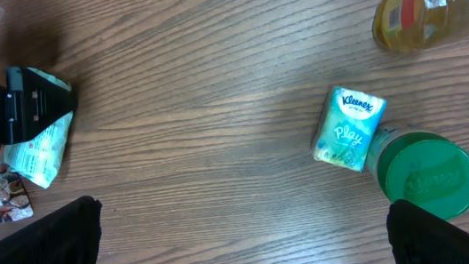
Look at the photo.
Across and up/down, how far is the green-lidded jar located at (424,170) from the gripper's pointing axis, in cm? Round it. 13 cm right / 6 cm down.
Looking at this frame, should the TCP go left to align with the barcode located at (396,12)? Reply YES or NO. NO.
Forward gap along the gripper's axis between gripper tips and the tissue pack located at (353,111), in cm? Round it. 17 cm.
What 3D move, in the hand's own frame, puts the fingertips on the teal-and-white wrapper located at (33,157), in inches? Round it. 10 in left / 5 in down / 8 in forward.
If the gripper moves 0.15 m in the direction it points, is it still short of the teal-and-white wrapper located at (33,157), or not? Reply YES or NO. YES.
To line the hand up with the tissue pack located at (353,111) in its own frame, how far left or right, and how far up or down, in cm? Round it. 9 cm right / 4 cm down.
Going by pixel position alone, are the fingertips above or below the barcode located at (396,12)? Below.
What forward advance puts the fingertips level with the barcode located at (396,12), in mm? 159 mm.
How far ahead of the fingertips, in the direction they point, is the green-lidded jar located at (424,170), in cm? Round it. 10 cm.
